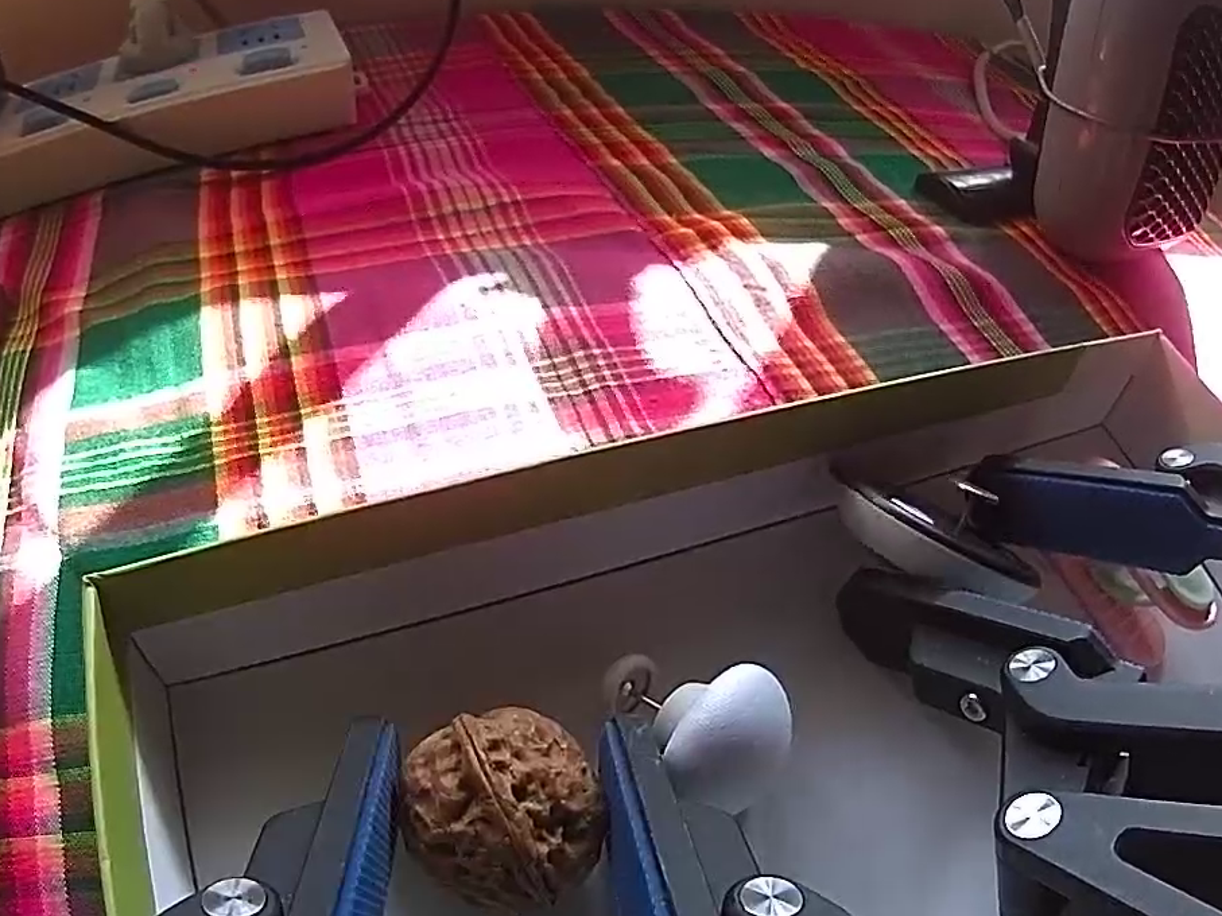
The real-world width of the walnut located at (499, 795) is close to 27 mm.
Out of the white ball located at (732, 734) and the plaid cloth located at (627, 224), the one further from the camera is the plaid cloth.
The camera is separated from the walnut located at (499, 795) by 105 mm.
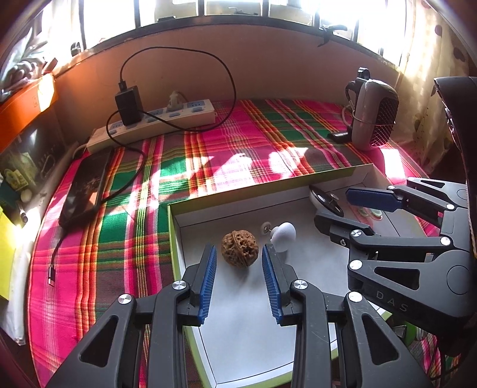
Out of the white ball located at (283, 235) and the plaid cloth located at (269, 140), the one further from the camera is the plaid cloth.
The camera is separated from the black charger located at (128, 101) by 243 mm.
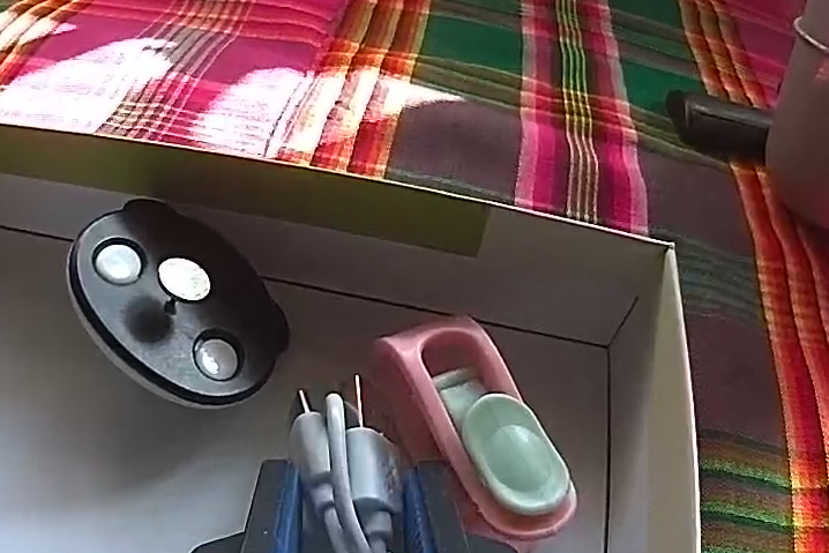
Out of the black round gadget located at (173, 305) and the bright plaid cloth located at (449, 39), the one further from the camera is the bright plaid cloth.
The camera is separated from the pink holder located at (442, 346) by 130 mm.
